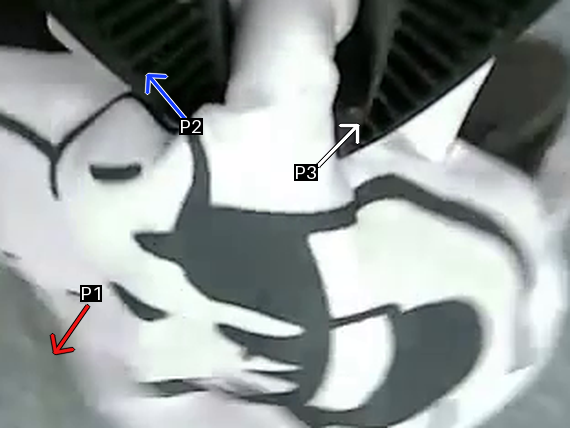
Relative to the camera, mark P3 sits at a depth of 0.123 meters.
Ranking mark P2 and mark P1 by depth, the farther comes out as mark P1.
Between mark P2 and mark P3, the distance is 0.032 meters.
